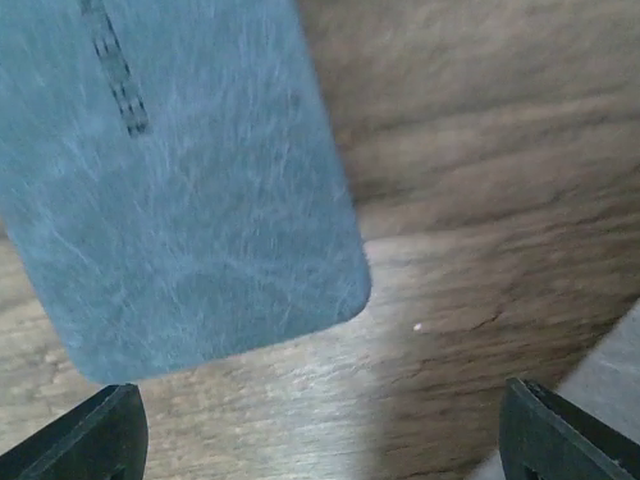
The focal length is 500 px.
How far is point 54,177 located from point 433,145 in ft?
0.28

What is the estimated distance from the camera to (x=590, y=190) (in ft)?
0.42

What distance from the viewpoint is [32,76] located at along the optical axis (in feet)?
0.29

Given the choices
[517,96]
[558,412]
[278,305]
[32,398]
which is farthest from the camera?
[32,398]

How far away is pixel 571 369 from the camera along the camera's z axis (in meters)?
0.14

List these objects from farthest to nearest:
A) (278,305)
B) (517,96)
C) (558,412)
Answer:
(517,96) > (278,305) > (558,412)

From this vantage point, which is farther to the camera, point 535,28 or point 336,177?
point 535,28

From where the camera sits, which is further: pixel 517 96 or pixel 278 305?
pixel 517 96

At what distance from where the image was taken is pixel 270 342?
0.10 metres

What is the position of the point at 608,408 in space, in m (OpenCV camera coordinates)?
(0.080, 0.047, 0.138)

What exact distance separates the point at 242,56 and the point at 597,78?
8.9 centimetres

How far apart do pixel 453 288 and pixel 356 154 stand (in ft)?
0.15

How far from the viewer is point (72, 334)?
0.10 meters

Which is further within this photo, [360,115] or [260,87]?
[360,115]

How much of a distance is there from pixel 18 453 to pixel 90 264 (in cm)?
3.9

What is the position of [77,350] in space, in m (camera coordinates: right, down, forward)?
(-0.049, 0.022, 0.102)

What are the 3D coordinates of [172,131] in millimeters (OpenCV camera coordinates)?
(-27, -20, 90)

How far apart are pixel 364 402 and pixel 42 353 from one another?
9.2 cm

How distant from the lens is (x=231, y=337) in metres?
0.10

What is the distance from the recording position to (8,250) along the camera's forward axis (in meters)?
0.13

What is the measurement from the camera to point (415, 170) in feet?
0.42

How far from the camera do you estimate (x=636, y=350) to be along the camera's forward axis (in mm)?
138

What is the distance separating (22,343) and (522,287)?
0.14m
